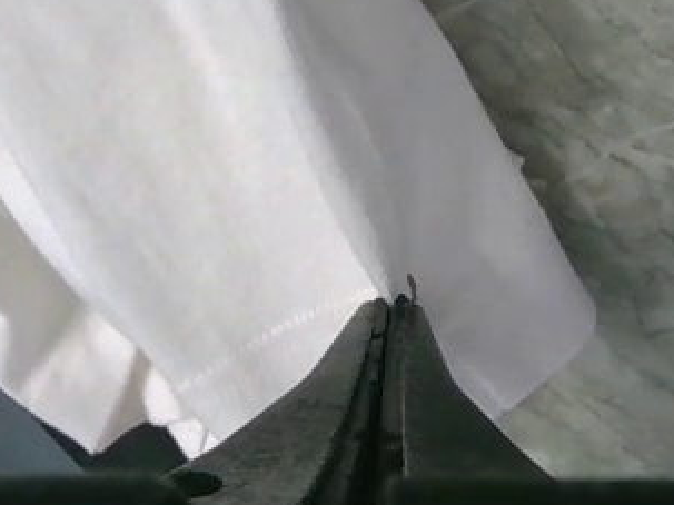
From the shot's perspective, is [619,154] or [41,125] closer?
[619,154]

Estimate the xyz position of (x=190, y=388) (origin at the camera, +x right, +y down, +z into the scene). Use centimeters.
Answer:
(-3.3, 3.0, 20.2)

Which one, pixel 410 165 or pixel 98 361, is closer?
pixel 410 165

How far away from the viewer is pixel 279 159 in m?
0.170

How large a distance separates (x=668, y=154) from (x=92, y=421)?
20.9cm

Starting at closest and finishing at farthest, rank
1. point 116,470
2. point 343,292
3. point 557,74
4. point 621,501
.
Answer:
point 621,501
point 557,74
point 343,292
point 116,470

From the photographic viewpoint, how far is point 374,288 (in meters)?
0.159

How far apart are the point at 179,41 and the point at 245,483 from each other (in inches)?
4.24

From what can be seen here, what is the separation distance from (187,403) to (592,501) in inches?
7.08

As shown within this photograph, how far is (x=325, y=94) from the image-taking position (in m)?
0.152

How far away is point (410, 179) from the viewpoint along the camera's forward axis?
0.159 m

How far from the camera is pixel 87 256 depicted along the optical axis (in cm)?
19.1

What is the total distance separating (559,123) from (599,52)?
18 millimetres

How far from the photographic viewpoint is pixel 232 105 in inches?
6.59

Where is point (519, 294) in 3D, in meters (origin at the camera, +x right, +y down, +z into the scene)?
(0.036, 0.008, 0.169)

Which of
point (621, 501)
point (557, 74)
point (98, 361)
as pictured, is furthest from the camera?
point (98, 361)

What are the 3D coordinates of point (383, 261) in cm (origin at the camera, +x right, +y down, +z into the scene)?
(0.9, 0.1, 15.6)

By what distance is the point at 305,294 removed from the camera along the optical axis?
182mm

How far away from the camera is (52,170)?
0.182 meters

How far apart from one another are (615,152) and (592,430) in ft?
0.249

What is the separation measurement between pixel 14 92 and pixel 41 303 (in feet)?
0.353

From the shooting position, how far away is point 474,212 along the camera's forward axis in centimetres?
16.3

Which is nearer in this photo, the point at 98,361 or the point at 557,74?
the point at 557,74
